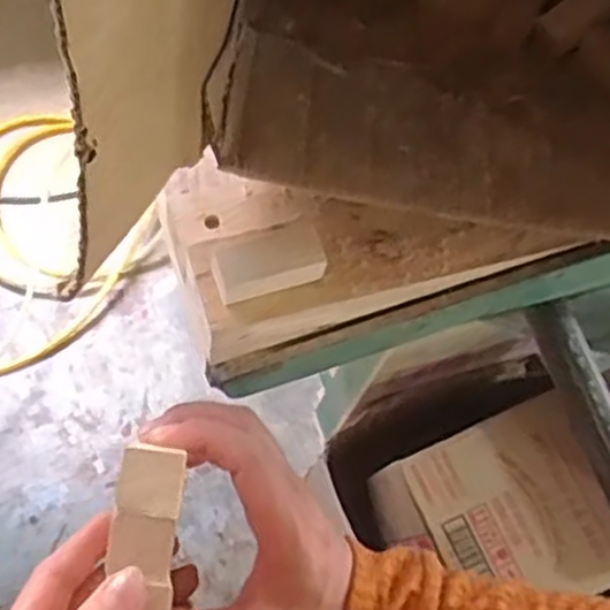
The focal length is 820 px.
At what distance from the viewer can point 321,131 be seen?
0.486m

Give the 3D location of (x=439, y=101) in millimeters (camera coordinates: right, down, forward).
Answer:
(84, -128, 528)

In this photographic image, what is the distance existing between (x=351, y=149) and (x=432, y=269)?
86mm

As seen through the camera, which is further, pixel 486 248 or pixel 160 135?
pixel 486 248

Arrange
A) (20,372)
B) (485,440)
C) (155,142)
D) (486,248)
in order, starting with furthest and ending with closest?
(20,372), (485,440), (486,248), (155,142)

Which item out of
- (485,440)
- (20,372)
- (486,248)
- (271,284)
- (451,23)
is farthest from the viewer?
(20,372)

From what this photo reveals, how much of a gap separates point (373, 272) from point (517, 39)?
216 mm

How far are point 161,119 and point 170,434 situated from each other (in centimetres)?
14.1

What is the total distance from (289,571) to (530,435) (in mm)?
732

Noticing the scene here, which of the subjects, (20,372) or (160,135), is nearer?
(160,135)

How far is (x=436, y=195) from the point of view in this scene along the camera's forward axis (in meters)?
0.472

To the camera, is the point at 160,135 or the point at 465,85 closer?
the point at 160,135

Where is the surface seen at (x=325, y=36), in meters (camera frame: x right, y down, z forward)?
(0.013, -0.187, 0.579)

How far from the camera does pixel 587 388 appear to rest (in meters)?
0.660

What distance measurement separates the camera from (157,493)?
313 millimetres

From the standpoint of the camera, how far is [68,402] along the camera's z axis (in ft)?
4.470

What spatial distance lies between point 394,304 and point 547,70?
198 mm

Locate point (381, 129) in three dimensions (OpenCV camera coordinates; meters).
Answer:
(0.045, -0.105, 0.499)

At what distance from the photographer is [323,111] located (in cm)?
49.6

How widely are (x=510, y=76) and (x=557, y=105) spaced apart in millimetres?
41

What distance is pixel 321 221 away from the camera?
0.499m

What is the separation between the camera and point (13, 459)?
1.317 meters

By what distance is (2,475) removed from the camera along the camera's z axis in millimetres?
1306
